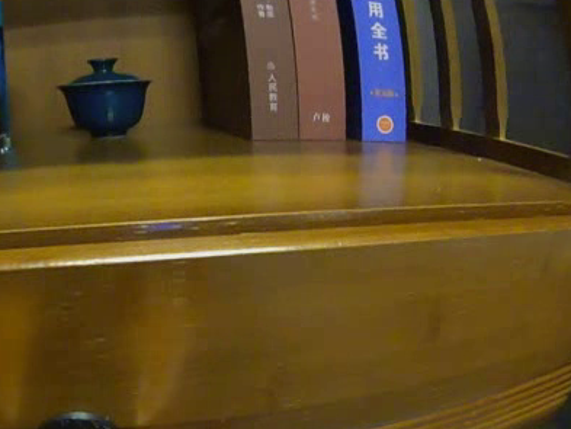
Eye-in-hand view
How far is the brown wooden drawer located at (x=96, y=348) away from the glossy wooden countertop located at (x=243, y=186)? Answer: 3 inches
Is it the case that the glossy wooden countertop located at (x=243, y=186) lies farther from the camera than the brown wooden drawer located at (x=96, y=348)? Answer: yes
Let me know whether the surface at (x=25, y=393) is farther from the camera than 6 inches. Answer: no
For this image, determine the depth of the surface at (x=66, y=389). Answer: 4 inches
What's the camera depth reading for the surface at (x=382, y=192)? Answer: 7 inches
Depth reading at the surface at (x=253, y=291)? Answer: 5 inches
